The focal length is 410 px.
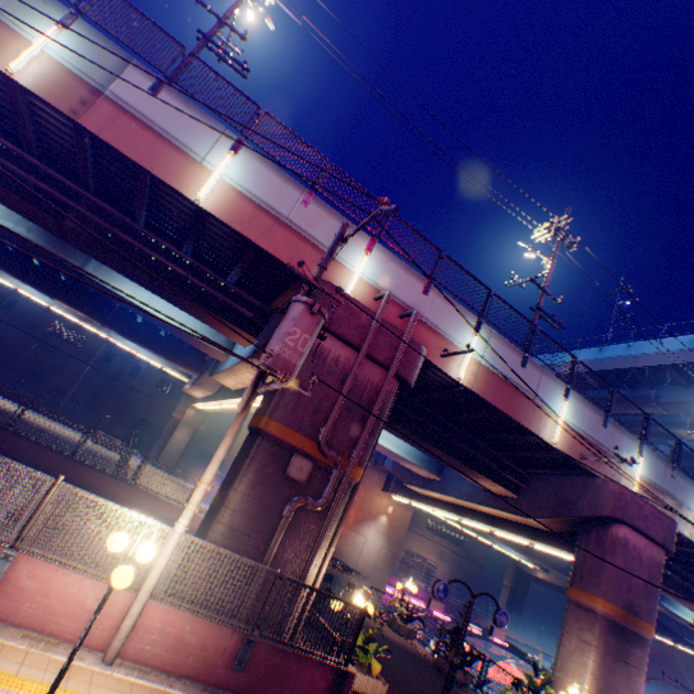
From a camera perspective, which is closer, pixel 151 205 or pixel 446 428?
pixel 151 205

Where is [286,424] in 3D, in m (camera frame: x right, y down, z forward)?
(-1.58, 2.01, 10.61)

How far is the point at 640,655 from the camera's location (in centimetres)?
1551

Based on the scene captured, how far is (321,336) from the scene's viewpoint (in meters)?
8.60

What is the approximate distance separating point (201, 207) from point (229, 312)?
4.26m

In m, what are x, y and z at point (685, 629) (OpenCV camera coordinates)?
(29.42, 24.55, 37.27)

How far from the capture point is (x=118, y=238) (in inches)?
519

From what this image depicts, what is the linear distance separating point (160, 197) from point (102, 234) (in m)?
2.56

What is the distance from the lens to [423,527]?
61229 millimetres

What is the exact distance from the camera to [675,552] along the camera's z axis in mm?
22314

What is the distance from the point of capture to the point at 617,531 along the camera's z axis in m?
16.0

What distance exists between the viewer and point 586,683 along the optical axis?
46.9ft

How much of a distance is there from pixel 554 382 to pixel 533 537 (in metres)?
7.86

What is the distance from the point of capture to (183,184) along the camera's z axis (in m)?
11.0

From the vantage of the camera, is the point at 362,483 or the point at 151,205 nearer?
the point at 151,205

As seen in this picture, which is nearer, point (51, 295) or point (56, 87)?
point (56, 87)

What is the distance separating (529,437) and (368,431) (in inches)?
363

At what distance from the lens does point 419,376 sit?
1608 cm

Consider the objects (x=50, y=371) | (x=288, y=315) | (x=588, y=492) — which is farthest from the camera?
(x=50, y=371)

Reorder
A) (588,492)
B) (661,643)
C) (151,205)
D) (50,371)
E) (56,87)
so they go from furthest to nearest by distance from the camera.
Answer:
(661,643) → (50,371) → (588,492) → (151,205) → (56,87)

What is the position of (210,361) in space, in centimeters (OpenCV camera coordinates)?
(-950, 93, 2793)

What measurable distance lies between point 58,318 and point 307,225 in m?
43.5

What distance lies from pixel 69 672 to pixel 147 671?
4.59 ft
